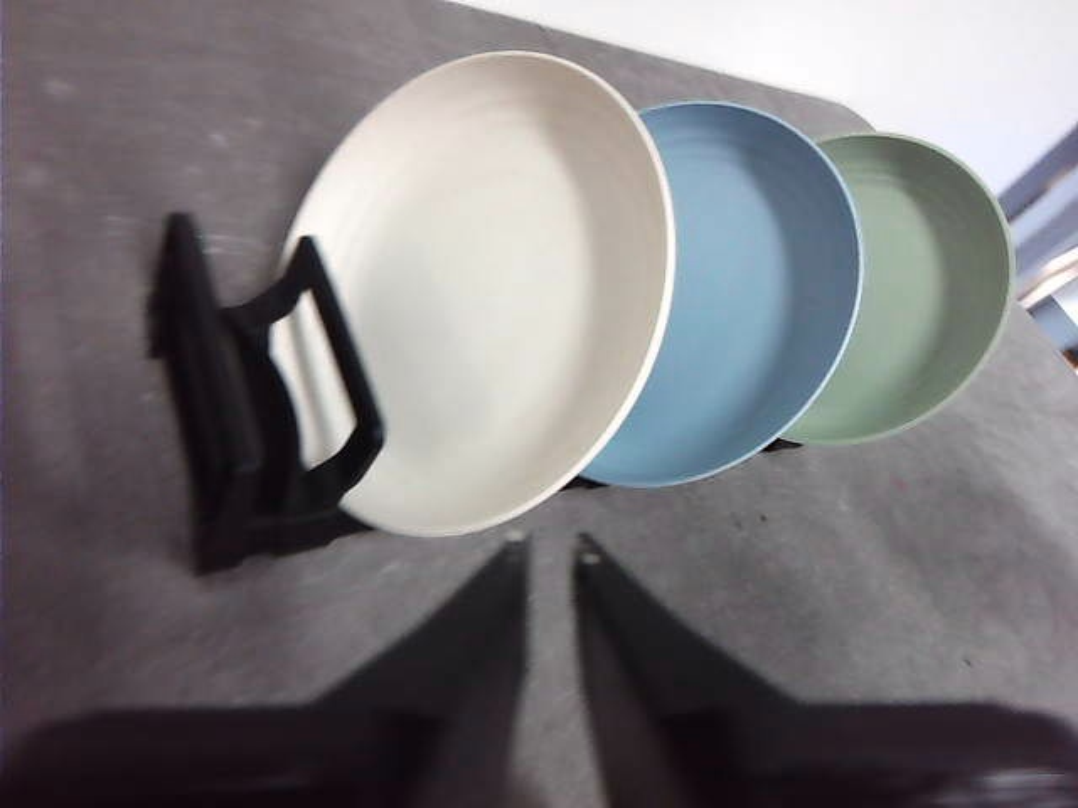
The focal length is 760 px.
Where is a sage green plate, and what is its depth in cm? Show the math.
Location: (918, 270)
Edge pixels: (889, 432), (926, 143)
Apparent span = √((926 - 889)² + (432 - 143)²) = 291 px
Physical span ≈ 17.2 cm
Distance from the camera = focal length × physical span / apparent span = 760 × 17.2 / 291 = 44.9 cm
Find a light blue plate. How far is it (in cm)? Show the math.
Location: (758, 287)
Edge pixels: (705, 476), (764, 114)
Apparent span = √((764 - 705)² + (476 - 114)²) = 367 px
Physical span ≈ 18.0 cm
Distance from the camera = focal length × physical span / apparent span = 760 × 18.0 / 367 = 37.3 cm
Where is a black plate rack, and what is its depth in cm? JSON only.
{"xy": [219, 421], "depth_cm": 26.2}
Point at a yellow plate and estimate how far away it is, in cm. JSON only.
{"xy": [489, 303], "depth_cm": 33.7}
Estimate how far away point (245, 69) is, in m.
0.506
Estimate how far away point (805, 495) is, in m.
0.508
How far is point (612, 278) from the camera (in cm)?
30.0
